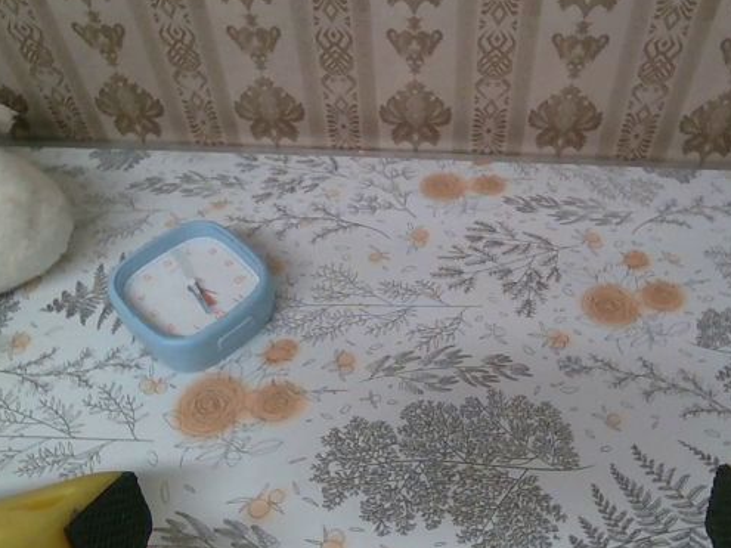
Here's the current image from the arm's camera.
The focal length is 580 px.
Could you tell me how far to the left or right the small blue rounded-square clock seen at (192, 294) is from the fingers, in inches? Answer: Left: 6.0 inches.
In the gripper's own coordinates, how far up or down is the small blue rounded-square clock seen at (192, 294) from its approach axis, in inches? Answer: Down: 4.0 inches.
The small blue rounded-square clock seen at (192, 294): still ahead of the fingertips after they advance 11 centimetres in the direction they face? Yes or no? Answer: Yes.
